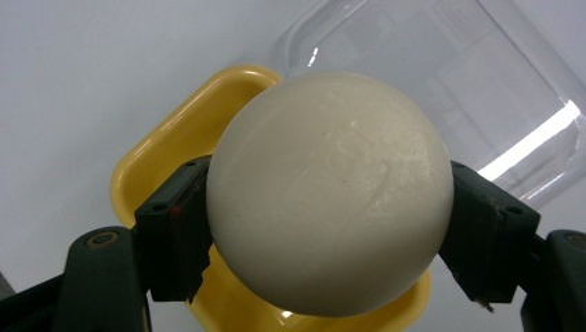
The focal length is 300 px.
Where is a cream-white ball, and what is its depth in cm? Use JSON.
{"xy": [331, 183], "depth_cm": 6.7}
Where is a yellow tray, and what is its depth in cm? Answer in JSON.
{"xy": [228, 309], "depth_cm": 14.7}
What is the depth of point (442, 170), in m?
0.072
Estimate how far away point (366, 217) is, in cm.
6.6
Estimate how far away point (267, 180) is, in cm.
6.9
